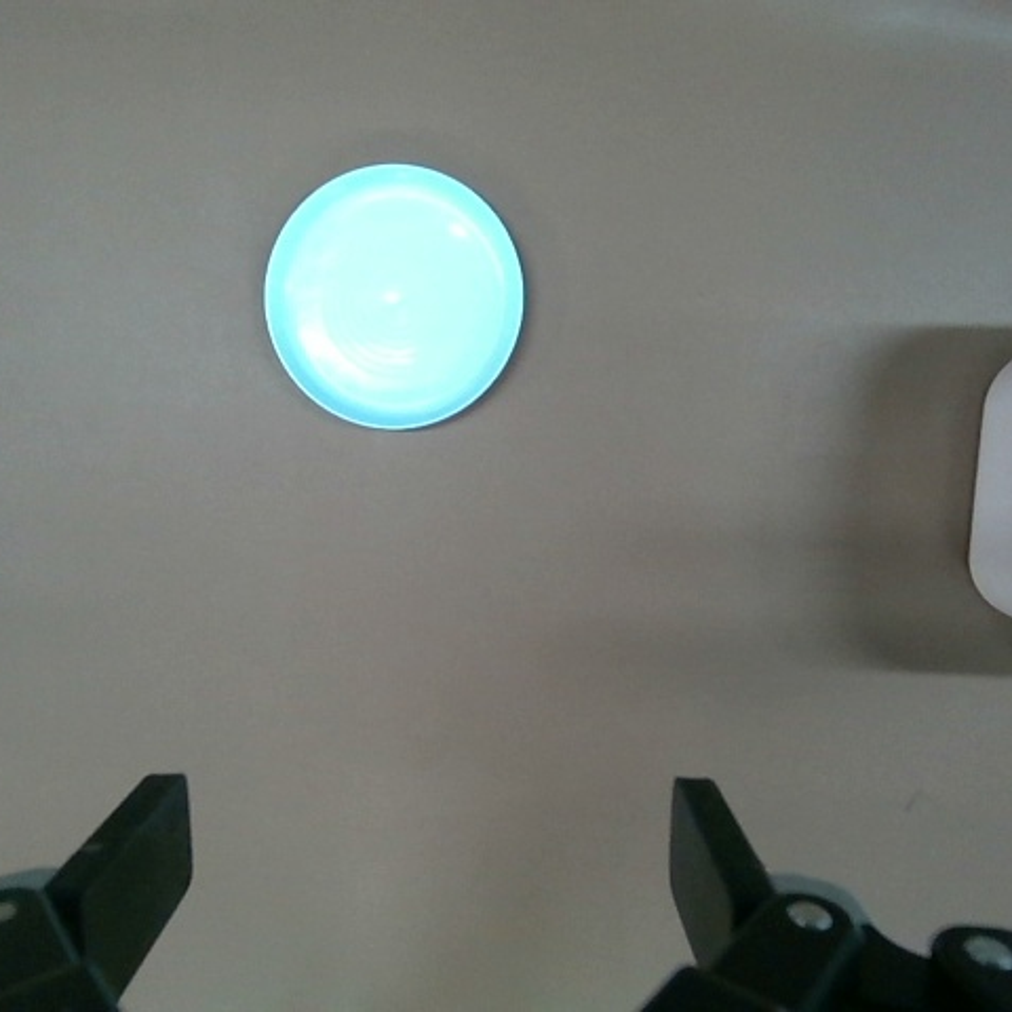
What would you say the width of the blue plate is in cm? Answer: 18.4
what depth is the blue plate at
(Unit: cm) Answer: 59.4
